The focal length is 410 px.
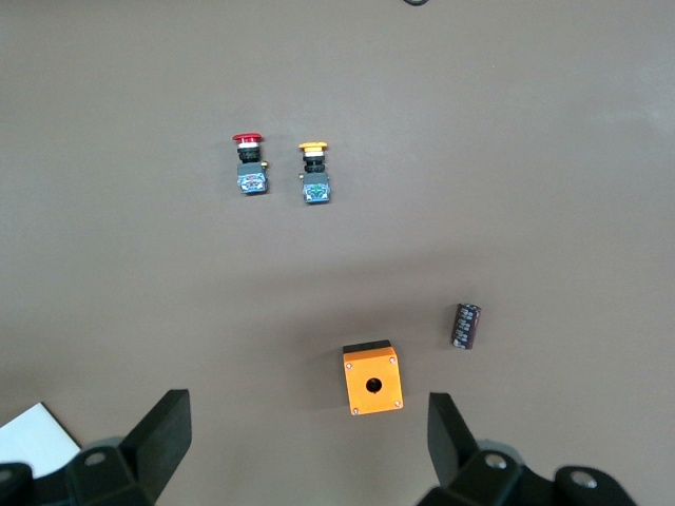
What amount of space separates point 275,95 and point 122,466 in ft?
1.739

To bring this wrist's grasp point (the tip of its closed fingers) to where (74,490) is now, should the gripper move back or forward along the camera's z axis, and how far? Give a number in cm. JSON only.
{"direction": "back", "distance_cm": 6.7}

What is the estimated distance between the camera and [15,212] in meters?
0.569

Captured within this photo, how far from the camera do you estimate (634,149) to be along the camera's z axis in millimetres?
586

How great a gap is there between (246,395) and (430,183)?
417 mm

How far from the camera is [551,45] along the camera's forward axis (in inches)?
22.14

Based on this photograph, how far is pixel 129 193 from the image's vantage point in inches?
22.46

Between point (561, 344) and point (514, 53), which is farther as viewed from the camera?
point (561, 344)

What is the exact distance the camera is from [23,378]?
0.601m

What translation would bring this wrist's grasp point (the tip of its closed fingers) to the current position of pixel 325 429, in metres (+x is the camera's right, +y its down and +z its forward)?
(-0.012, 0.211, 0.464)

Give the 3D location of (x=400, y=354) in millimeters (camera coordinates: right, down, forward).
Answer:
(91, 151, 616)

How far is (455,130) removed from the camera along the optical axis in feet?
1.883

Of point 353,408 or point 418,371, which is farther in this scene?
point 418,371

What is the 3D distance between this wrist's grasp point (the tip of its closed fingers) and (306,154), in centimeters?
42.9

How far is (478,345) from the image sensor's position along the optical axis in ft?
2.028

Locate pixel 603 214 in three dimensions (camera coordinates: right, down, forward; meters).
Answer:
(0.389, -0.059, 0.597)

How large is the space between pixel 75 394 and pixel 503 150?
72.7 centimetres

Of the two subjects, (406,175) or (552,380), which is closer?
(406,175)

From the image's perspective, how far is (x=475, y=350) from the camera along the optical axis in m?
0.619

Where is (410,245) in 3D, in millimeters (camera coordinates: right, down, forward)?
(102, -14, 594)

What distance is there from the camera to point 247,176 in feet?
1.778

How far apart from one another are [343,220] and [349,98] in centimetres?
16.9

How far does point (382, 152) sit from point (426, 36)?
16.7cm

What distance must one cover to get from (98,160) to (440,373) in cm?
58.3

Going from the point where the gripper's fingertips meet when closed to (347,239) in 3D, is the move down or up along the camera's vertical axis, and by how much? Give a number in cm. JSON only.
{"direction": "up", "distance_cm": 8.1}
